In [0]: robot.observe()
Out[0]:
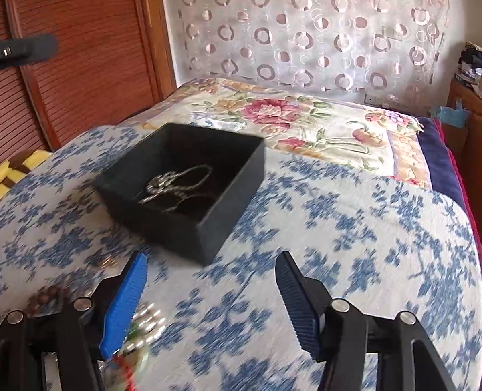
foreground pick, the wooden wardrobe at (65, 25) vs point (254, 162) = point (254, 162)
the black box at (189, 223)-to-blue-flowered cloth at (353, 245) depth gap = 5 centimeters
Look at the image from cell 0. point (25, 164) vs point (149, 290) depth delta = 31 centimeters
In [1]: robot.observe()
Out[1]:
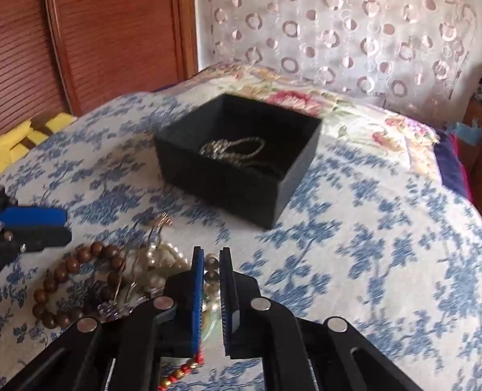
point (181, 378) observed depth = 12 centimeters
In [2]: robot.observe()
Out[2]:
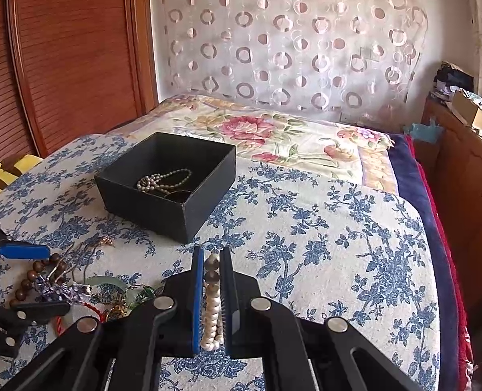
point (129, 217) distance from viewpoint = 27 centimeters
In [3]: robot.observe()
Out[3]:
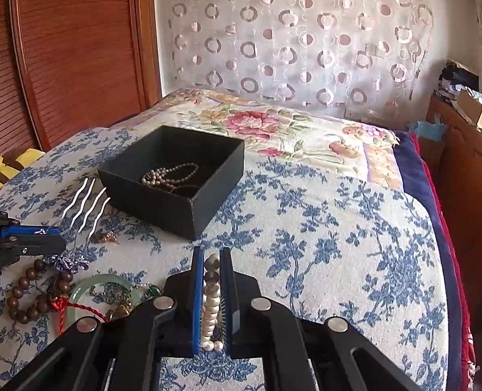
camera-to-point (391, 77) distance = 153 centimeters
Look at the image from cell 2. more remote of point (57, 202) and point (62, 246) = point (57, 202)
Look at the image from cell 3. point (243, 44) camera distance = 180 centimeters
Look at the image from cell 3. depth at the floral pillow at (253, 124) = 117 centimeters
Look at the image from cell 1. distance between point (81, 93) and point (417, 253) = 108 centimeters
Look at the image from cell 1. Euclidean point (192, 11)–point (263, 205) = 233 centimeters
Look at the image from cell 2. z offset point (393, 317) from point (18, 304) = 7 centimeters
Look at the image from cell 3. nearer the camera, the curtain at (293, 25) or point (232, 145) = point (232, 145)
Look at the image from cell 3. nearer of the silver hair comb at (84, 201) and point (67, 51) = the silver hair comb at (84, 201)
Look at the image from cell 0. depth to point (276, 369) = 14 centimeters
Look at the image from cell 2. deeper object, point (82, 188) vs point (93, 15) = point (93, 15)
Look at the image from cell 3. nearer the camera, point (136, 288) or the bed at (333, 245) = point (136, 288)
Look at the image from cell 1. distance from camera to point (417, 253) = 20 centimeters
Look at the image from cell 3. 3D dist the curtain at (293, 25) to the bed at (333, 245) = 195 centimeters
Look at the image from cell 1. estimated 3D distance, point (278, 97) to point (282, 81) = 20 centimeters
